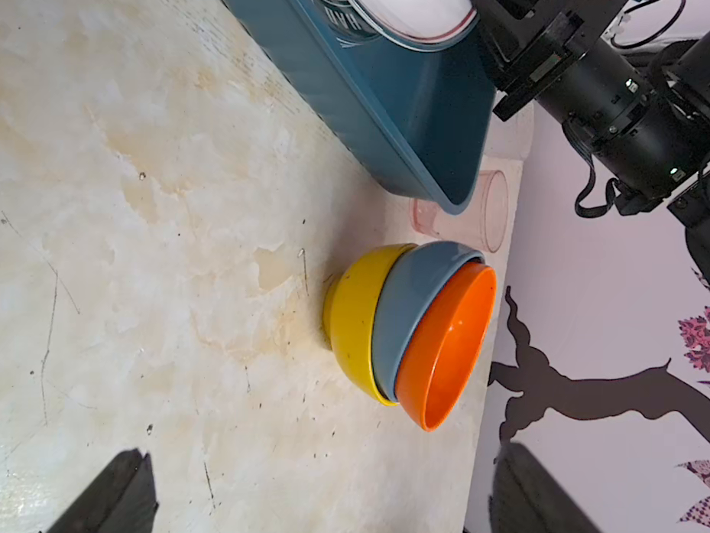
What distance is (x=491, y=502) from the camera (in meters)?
0.105

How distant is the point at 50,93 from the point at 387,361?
241 millimetres

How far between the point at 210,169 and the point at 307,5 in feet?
0.346

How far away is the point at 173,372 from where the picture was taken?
0.285 m

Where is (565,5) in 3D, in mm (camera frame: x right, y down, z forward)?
(143, -166, 339)

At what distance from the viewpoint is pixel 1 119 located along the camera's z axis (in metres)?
0.186

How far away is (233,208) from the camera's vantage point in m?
0.303

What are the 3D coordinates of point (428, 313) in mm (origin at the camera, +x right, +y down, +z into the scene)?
(45, 25, 332)

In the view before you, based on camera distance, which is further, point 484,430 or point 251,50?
point 484,430

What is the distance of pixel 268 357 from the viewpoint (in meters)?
0.355

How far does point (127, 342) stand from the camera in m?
0.255

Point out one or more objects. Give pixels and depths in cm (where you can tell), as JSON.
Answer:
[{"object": "grey-blue bowl", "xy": [417, 288], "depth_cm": 33.8}, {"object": "yellow bowl", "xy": [350, 320], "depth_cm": 36.2}, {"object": "orange bowl", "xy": [442, 353]}]

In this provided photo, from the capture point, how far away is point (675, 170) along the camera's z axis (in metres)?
0.349

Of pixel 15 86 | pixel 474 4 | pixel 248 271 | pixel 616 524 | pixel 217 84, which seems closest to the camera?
pixel 15 86

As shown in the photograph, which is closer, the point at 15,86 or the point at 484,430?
the point at 15,86

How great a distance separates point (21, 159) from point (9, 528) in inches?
5.74

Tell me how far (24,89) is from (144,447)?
178 mm

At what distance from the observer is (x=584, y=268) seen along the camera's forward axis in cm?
85.1
